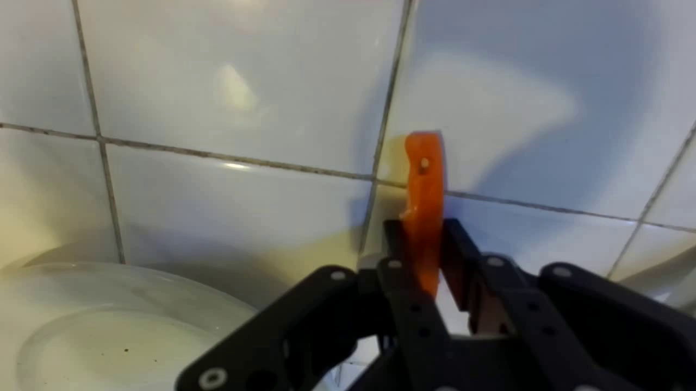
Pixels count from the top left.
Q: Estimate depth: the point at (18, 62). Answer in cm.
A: About 14.5 centimeters from the camera.
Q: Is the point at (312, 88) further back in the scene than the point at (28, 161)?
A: No.
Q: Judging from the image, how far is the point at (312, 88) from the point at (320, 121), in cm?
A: I get 1.2 centimeters.
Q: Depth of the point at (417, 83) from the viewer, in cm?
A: 13.8 centimeters.
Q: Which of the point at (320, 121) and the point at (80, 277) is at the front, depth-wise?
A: That would be the point at (320, 121).
